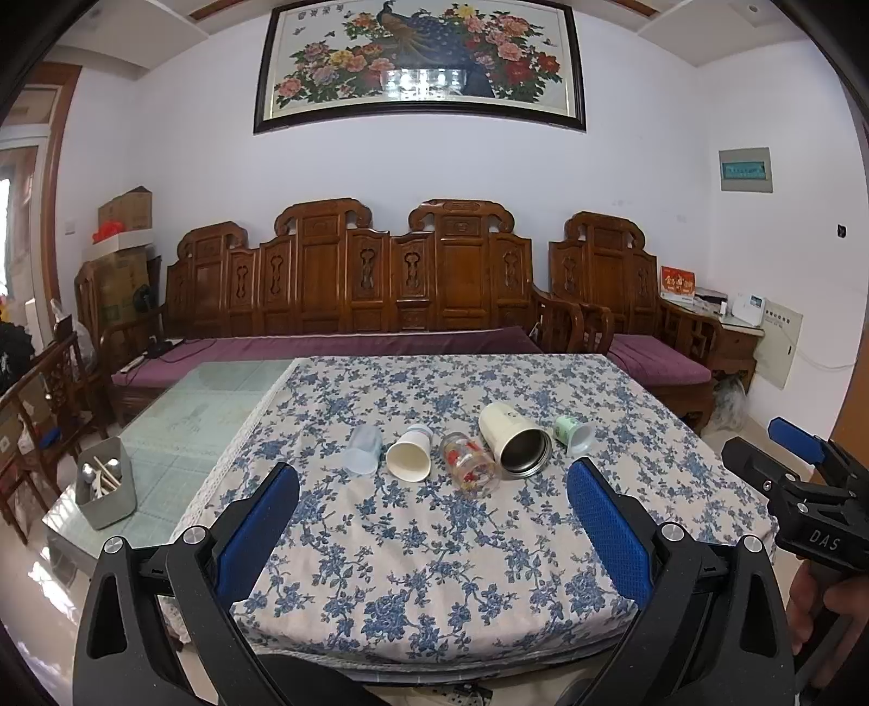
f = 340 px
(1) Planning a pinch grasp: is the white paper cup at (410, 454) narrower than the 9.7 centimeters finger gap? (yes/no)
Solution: yes
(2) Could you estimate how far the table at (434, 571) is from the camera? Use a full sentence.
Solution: The camera is separated from the table at (434, 571) by 35.8 centimeters.
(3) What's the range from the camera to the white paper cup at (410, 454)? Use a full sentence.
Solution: Measured from the camera, the white paper cup at (410, 454) is 51.3 centimeters away.
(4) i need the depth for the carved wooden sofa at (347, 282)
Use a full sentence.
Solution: The camera is separated from the carved wooden sofa at (347, 282) by 160.4 centimeters.
